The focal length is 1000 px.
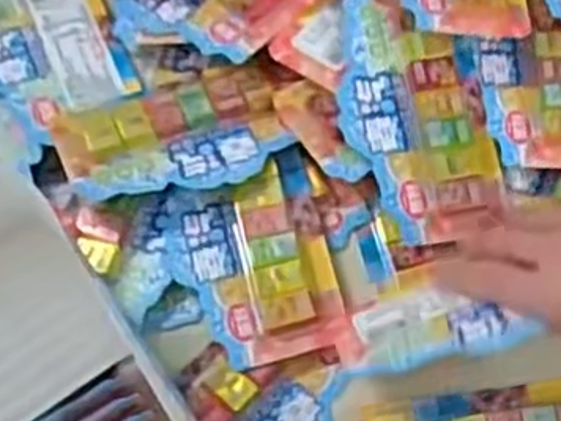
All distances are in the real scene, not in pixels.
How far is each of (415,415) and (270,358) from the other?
7.7 centimetres

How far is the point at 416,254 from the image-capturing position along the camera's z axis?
0.511m

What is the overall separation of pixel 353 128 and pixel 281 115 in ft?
0.133

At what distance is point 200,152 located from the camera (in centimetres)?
54.0

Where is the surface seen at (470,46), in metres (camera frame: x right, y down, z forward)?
(0.104, -0.089, 0.550)

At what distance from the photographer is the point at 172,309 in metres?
0.523

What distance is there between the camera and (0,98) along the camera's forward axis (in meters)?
0.577

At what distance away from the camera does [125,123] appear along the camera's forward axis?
0.543m

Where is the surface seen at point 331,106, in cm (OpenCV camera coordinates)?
(2.7, -5.4, 53.0)

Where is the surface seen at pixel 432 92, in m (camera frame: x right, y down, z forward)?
(0.080, -0.062, 0.528)

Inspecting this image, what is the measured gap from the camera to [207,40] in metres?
0.566

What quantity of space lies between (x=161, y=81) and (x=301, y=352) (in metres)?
0.181

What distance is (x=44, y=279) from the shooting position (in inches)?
19.70

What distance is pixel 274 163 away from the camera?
21.19 inches

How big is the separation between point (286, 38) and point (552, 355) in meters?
0.219

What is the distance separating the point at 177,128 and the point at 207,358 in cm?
12.2

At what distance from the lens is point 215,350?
1.668ft

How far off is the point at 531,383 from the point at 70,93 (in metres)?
0.291
